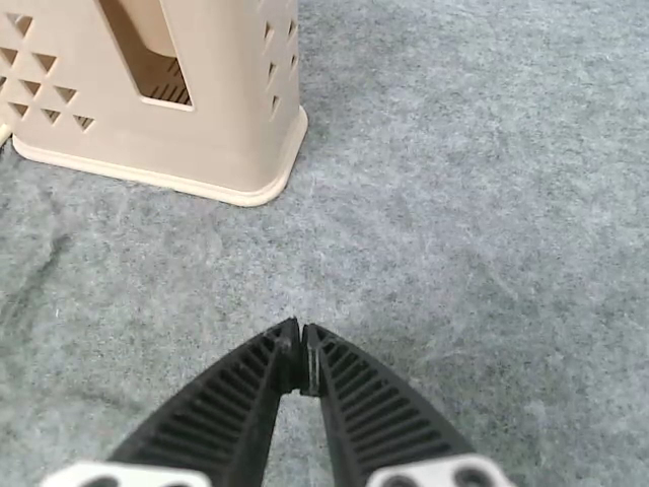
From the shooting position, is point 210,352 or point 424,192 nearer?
point 210,352

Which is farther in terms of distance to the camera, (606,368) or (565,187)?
(565,187)

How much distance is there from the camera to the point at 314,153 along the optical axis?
0.23m

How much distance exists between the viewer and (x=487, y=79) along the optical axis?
0.842 feet

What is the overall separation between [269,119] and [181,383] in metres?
0.11

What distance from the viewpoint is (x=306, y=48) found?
0.877ft

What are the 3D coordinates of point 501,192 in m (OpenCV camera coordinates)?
(0.079, -0.025, 0.217)

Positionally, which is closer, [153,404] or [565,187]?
[153,404]

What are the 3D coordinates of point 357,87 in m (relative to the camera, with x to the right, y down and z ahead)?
(0.012, -0.086, 0.251)

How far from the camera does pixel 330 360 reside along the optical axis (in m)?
0.11

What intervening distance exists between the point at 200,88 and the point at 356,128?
0.315 ft

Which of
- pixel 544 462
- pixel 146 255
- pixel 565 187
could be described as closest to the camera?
pixel 544 462

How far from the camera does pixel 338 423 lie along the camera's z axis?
9.0cm

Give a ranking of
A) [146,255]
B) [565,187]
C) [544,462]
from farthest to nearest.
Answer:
[565,187]
[146,255]
[544,462]

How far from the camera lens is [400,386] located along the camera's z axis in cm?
9.8

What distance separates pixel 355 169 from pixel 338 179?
1.0cm

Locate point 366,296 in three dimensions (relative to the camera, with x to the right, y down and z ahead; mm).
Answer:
(13, 22, 190)

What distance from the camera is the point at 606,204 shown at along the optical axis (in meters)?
0.21

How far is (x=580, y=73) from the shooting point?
261mm

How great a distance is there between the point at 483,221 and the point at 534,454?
96 millimetres

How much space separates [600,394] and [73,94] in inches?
9.21

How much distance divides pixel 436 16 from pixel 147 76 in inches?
7.60

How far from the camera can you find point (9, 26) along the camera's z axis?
0.511 feet
